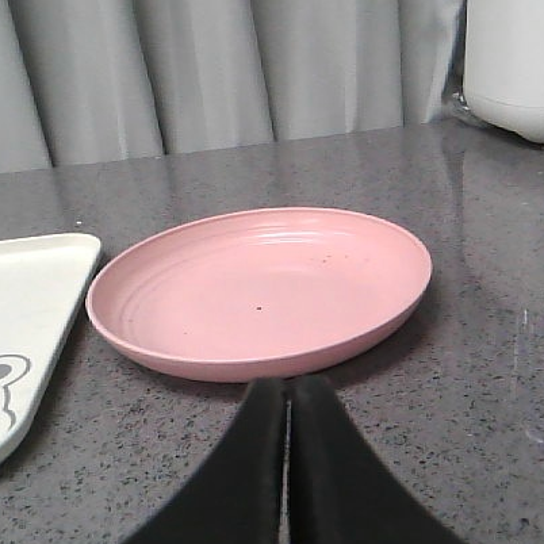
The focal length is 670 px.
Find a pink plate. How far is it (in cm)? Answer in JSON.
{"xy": [278, 292], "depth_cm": 41.0}
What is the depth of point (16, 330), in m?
0.40
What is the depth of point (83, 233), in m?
0.56
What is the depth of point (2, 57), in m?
0.71
